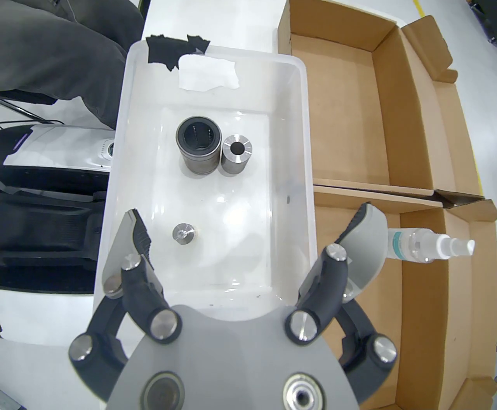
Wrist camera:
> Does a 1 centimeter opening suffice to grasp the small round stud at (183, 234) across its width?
no
